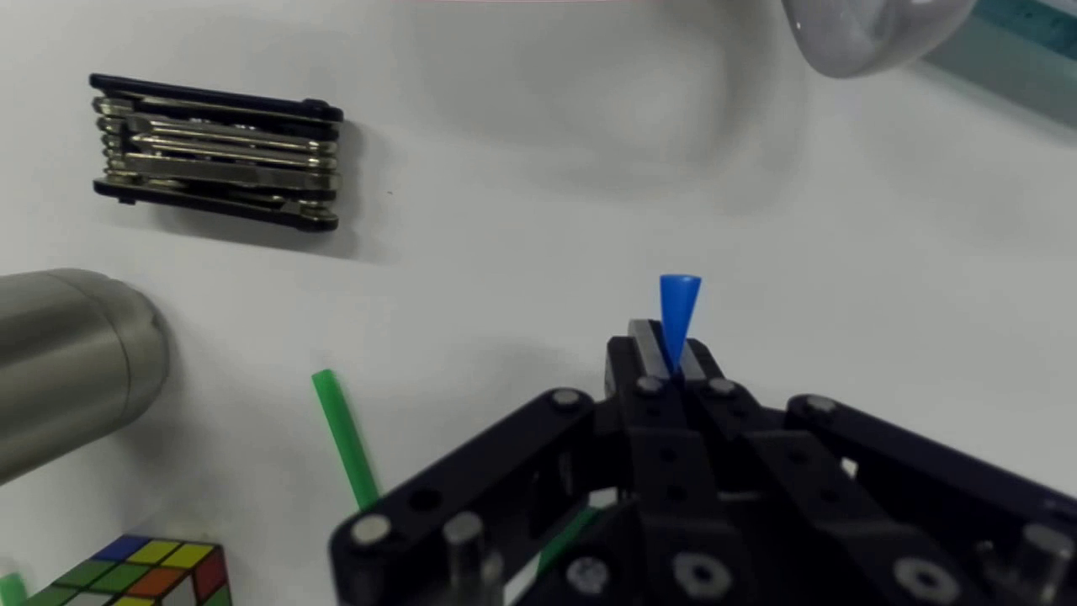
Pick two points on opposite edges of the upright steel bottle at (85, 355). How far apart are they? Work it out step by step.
Real span ≈ 6.7 cm
Edges: (85, 270), (85, 444)
Apparent span = 444 − 270 = 174 px
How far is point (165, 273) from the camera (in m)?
0.240
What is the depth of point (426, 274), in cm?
22.1
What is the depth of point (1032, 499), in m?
0.094
